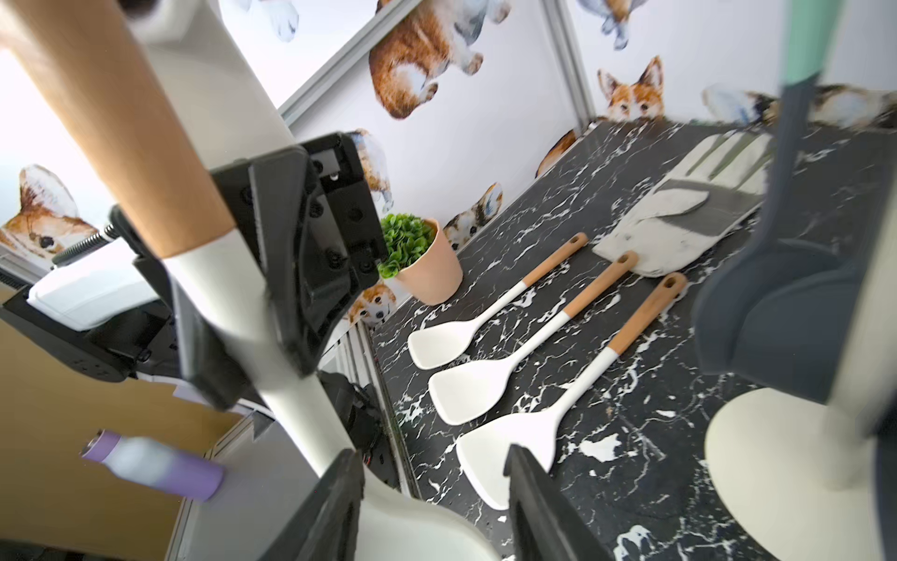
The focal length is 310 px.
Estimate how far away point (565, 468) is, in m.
0.35
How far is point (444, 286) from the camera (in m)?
0.63
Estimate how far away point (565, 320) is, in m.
0.45
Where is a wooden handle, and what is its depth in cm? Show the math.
Location: (674, 281)
Edge pixels: (615, 351), (681, 274)
Apparent size = √((681 − 615)² + (351 − 274)²) = 101 px
True size ≈ 12.3 cm
Depth = focal length × true size ÷ apparent size = 310 × 12.3 ÷ 101 = 37.8 cm
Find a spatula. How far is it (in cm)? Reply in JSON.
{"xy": [528, 429], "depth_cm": 38.2}
